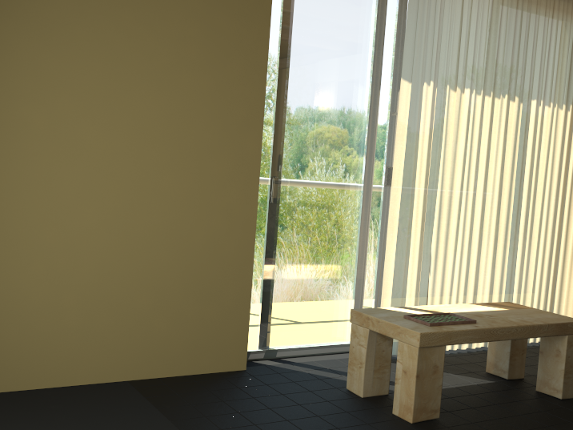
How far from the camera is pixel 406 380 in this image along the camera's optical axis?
311 centimetres

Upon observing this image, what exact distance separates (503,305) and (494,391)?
50cm

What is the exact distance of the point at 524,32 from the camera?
4.49 m

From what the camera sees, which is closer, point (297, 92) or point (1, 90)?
point (1, 90)

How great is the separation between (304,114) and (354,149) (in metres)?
0.40

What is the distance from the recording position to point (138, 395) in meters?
3.21

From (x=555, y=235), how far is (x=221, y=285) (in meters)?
2.47

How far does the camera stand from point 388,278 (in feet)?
13.4

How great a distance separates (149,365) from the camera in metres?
3.45

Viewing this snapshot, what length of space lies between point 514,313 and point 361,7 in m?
1.91

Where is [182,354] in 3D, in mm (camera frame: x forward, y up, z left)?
(3531, -690, 517)

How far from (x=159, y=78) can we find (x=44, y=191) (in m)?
0.74

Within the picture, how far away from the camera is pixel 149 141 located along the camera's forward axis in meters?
3.35

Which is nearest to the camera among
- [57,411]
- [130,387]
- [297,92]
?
[57,411]

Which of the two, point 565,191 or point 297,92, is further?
point 565,191

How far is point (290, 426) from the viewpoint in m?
2.94

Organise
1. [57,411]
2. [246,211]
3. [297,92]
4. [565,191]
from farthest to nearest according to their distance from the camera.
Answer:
[565,191] → [297,92] → [246,211] → [57,411]

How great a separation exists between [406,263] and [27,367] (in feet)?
6.99

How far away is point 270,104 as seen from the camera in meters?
3.85

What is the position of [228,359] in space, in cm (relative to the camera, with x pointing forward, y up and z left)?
(366, -74, 30)

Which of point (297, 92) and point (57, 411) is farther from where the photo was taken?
point (297, 92)

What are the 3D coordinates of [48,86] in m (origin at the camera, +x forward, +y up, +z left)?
(3.10, 0.56, 1.03)

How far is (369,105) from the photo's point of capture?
4172 millimetres
